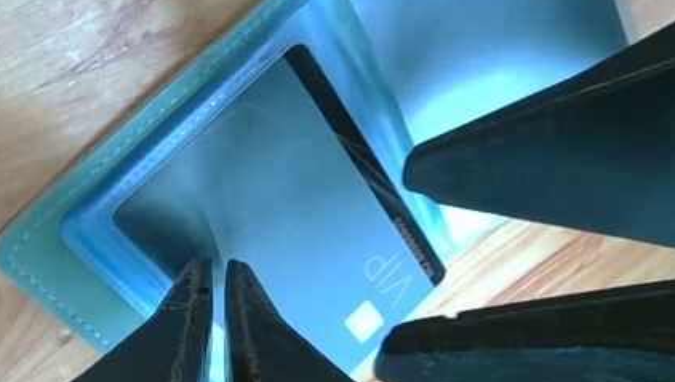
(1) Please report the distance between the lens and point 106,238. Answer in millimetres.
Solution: Depth: 135 millimetres.
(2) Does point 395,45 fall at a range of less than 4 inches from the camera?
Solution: no
